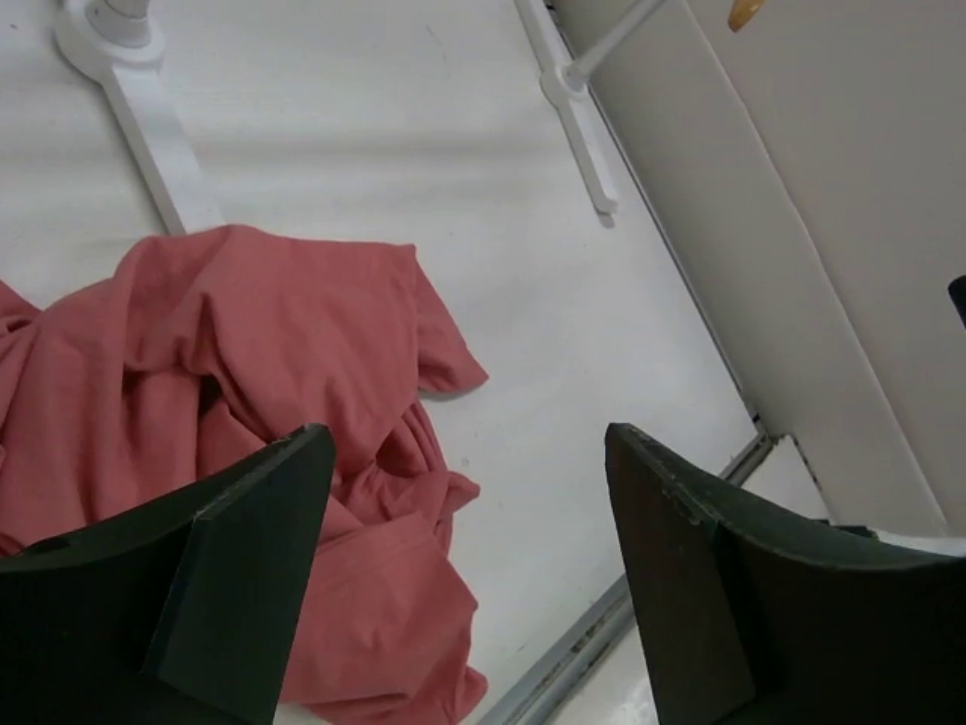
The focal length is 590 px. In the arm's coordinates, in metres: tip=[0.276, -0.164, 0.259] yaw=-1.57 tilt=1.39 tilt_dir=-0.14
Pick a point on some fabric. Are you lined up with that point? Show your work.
Fabric: pixel (230, 336)
Where the gripper would land, going straight down: (207, 559)
Offset right in the picture ≈ -0.025 m, after correcting for the viewing angle (in raw pixels, the point is right of the landing spot)
Offset up in the picture ≈ 0.104 m
Picture right, in the arm's axes = (cos(yaw), sin(yaw)) = (cos(-1.57), sin(-1.57)) = (0.001, -1.000)
Picture up, in the arm's axes = (-sin(yaw), cos(yaw)) = (1.000, 0.001)
Move = offset right * picture right + offset up * picture up = -0.025 * (0.001, -1.000) + 0.104 * (1.000, 0.001) = (0.104, 0.025) m
Target = tip + move = (0.276, -0.164) + (0.104, 0.025) = (0.380, -0.139) m
Length of the move = sqrt(0.104^2 + 0.025^2) = 0.107 m
Lined up (within 0.02 m)? 0.107 >= 0.02, so no
